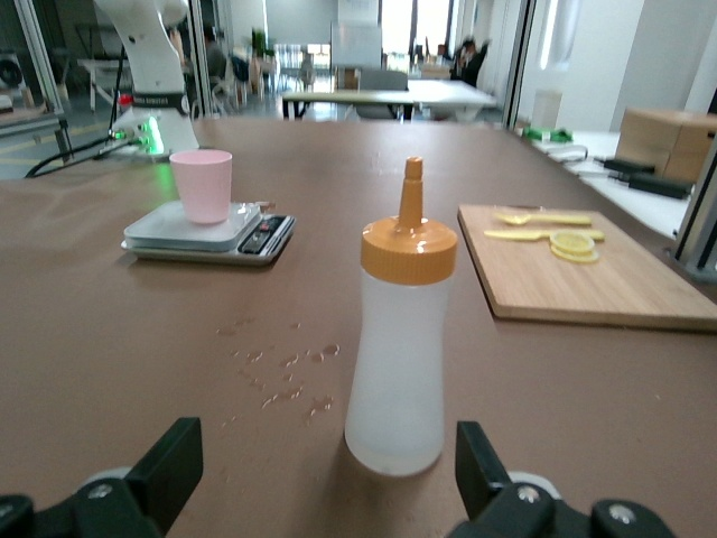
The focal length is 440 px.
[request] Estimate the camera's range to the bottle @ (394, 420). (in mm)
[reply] Looks like 267 millimetres.
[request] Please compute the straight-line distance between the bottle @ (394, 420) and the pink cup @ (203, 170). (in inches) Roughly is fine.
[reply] 16 inches or so.
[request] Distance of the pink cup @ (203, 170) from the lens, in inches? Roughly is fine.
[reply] Its depth is about 21 inches.
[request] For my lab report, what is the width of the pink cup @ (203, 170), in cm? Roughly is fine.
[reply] 6 centimetres or so.
